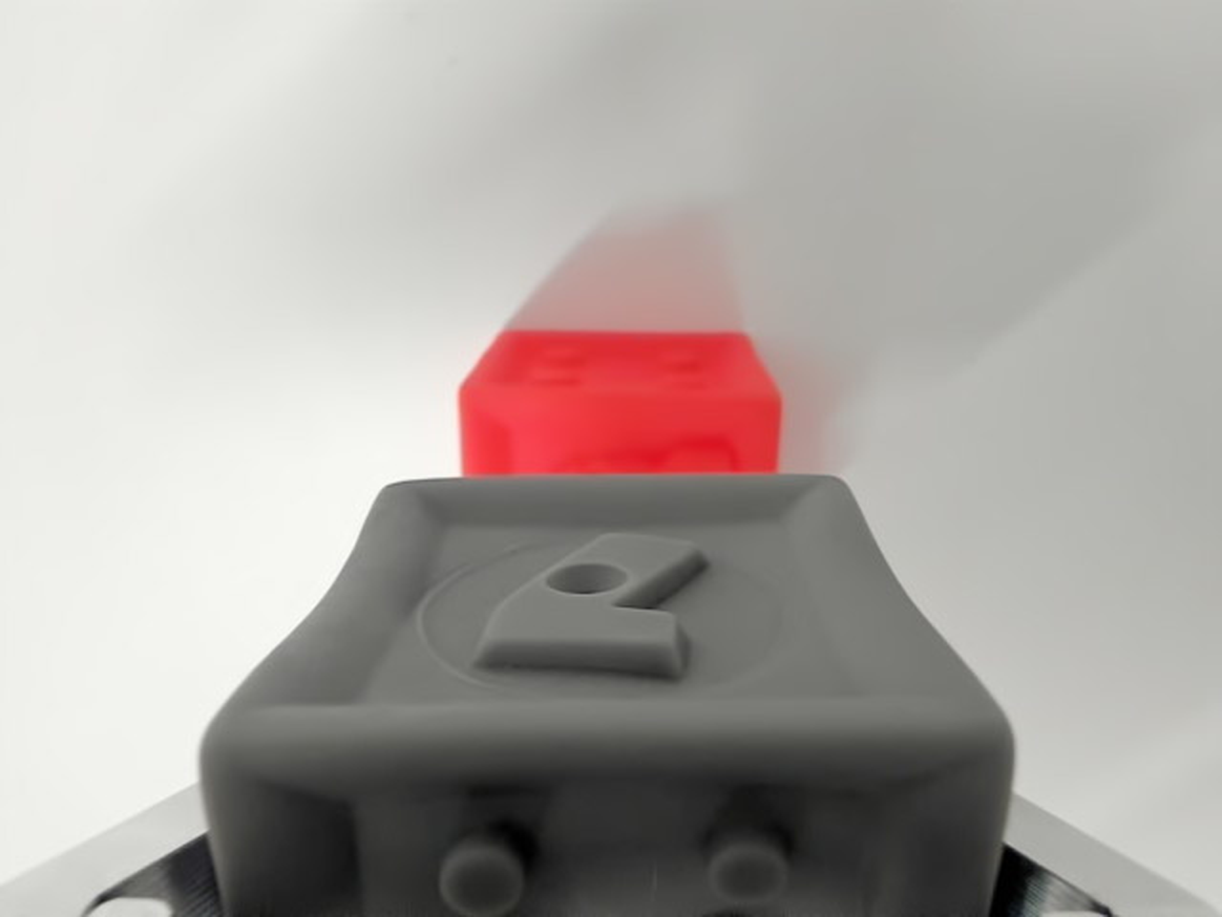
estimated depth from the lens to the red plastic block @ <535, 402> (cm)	16.1
